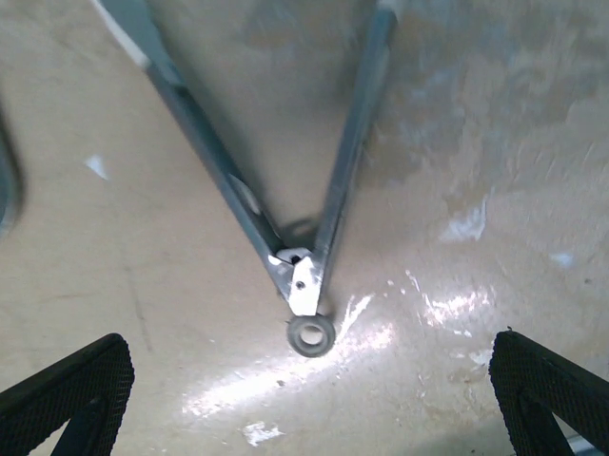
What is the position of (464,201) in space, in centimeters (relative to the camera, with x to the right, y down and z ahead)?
(7.7, -1.2, 17.9)

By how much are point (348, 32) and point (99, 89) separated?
0.13 metres

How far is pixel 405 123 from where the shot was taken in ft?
0.58

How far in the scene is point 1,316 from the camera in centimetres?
22.6

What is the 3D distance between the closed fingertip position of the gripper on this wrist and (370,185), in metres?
0.11

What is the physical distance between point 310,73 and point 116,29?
0.09 meters

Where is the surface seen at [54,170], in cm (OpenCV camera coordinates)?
(-14.0, -3.1, 20.7)

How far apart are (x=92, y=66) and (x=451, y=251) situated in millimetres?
208

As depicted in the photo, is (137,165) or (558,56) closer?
(558,56)

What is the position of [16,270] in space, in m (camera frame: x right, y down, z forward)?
(-0.172, 0.027, 0.220)

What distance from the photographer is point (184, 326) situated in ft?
0.69

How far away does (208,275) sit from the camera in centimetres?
20.3

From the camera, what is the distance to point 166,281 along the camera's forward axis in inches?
8.16

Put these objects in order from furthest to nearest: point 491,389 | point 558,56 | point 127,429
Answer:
point 127,429, point 491,389, point 558,56

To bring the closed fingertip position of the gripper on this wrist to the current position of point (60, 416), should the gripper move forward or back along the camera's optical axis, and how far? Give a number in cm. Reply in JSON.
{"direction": "back", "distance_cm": 2.5}

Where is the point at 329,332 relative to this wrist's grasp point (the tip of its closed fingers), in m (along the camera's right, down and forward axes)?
(0.011, 0.020, 0.087)

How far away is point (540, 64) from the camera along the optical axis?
0.17 meters

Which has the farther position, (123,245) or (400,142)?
(123,245)

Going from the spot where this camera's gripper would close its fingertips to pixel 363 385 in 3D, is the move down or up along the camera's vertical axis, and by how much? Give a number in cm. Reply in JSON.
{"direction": "down", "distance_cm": 5.3}

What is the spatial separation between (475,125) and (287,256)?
0.351 feet

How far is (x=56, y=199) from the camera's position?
0.21 meters

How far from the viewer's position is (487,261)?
0.18m

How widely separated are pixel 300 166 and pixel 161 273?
98 mm

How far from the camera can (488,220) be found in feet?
0.59

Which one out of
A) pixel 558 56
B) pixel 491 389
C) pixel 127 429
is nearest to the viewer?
pixel 558 56

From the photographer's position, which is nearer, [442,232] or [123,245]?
[442,232]

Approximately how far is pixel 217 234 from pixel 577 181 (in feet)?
0.58
